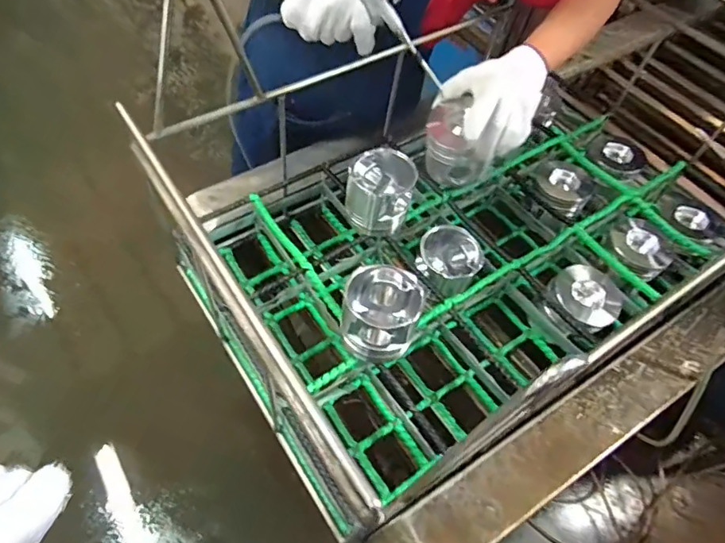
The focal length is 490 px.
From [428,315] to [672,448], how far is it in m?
1.189

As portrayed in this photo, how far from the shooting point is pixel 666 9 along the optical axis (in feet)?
4.444

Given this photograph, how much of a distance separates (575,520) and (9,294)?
1.804m

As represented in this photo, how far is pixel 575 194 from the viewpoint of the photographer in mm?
854

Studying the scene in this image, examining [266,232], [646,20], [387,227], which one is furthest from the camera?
[646,20]

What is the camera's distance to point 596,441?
2.183ft

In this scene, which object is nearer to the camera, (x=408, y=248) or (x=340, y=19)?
(x=340, y=19)

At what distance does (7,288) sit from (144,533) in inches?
34.86

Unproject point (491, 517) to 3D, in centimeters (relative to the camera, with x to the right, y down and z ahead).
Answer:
(15.4, 29.8, 59.8)

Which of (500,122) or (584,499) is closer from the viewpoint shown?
(500,122)

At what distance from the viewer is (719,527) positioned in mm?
1347

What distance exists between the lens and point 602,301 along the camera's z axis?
0.726m

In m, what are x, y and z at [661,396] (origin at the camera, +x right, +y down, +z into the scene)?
(0.416, 0.177, 0.722)

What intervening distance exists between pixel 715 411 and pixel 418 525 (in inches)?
45.94

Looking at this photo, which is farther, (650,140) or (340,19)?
(650,140)

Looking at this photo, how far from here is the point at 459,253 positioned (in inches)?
30.93

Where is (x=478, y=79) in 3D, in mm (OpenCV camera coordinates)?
(153, -258, 684)

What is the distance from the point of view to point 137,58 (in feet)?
7.107

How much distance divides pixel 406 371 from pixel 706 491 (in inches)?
46.18

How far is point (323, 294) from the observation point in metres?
0.690

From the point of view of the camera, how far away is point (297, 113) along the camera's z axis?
881 mm

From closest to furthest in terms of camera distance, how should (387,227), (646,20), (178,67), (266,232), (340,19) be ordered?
(340,19) < (387,227) < (266,232) < (646,20) < (178,67)

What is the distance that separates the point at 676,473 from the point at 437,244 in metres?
1.116
